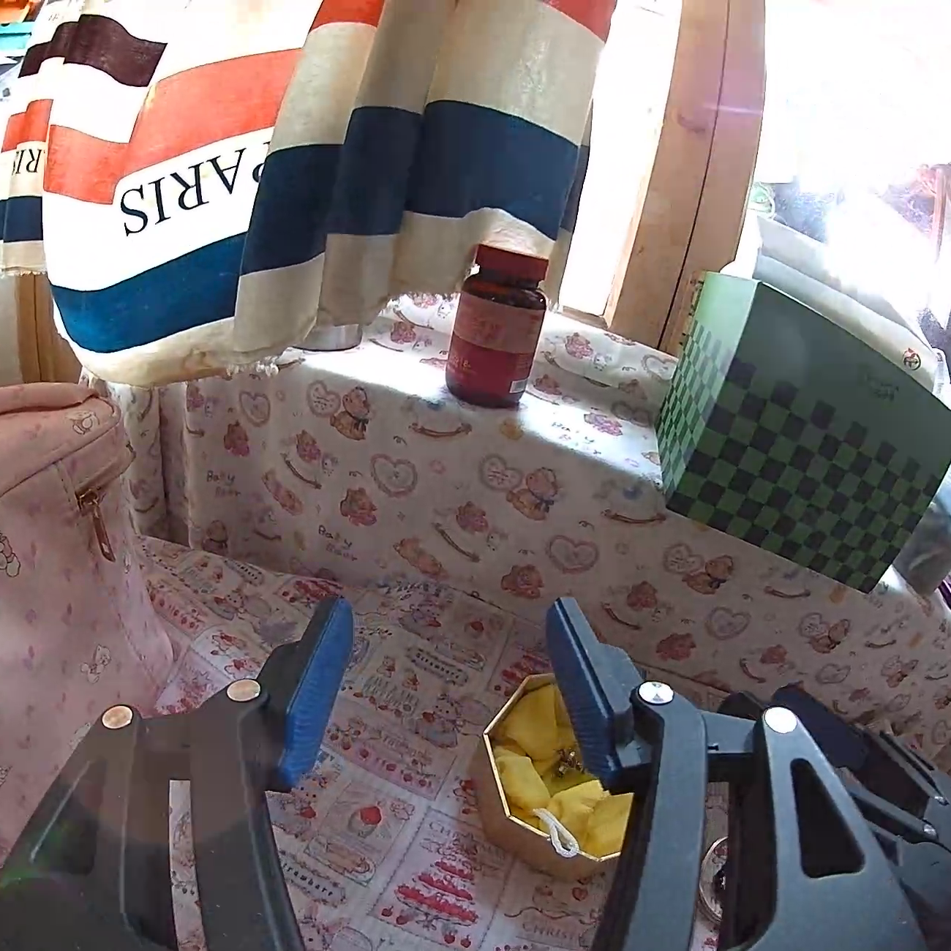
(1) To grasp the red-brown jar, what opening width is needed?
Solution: 5.4 centimeters.
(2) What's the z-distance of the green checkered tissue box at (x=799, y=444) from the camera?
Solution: 17.8 centimeters.
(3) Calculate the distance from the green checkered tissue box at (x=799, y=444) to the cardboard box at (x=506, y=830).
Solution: 24.1 centimeters.
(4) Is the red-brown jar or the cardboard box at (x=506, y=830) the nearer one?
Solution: The cardboard box.
